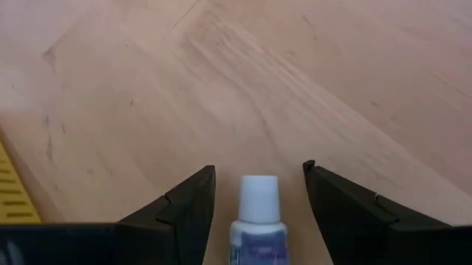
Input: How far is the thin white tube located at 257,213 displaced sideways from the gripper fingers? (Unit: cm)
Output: 0.3 centimetres to the left
